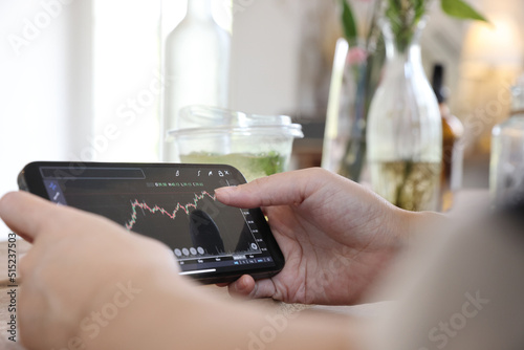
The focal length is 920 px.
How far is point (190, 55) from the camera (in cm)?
76.8
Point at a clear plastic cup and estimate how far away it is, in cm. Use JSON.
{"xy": [236, 139], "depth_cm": 68.8}
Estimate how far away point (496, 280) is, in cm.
41.8
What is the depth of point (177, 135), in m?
0.700
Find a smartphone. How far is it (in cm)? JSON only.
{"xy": [169, 212], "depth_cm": 57.0}
